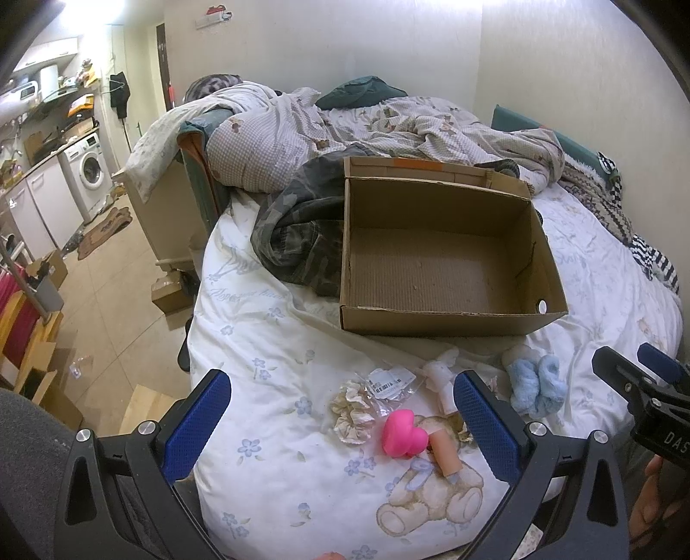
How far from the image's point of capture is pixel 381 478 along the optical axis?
20.8cm

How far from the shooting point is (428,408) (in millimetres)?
261

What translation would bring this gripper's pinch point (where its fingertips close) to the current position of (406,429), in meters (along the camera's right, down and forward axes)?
(0.058, 0.089, 0.083)

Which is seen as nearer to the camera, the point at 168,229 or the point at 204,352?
the point at 204,352

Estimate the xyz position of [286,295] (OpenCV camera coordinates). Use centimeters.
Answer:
(-7.8, 0.3, 36.4)

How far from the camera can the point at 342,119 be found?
1.16 metres

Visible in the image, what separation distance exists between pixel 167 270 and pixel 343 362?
103.5 centimetres

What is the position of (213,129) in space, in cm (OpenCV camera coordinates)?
(-27.9, -35.6, 44.8)

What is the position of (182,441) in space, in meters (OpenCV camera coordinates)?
(-0.051, 0.048, 0.064)

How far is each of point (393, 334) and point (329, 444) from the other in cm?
15.0

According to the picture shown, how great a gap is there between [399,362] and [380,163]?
0.37 meters

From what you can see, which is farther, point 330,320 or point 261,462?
point 330,320

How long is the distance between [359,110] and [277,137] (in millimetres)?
983

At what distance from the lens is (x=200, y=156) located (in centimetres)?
45.7

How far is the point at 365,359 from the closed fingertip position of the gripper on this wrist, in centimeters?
17.8

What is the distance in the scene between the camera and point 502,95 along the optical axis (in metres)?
1.15

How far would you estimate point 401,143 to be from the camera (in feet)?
2.08

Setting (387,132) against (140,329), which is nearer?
(387,132)

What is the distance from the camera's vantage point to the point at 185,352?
81.2cm

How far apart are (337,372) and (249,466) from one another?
143mm

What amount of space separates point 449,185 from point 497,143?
0.75m

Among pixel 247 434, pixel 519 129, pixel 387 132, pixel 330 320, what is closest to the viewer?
pixel 247 434

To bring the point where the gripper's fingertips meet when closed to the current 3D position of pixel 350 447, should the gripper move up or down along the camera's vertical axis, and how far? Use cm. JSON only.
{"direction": "down", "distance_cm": 11.9}

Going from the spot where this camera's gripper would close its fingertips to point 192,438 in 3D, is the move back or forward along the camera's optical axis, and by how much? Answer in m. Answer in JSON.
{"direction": "back", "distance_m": 0.061}

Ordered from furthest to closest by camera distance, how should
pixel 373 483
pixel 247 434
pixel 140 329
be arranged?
pixel 140 329
pixel 247 434
pixel 373 483

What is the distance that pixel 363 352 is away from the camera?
1.001 feet

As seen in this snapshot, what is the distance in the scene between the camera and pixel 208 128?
1.428 feet
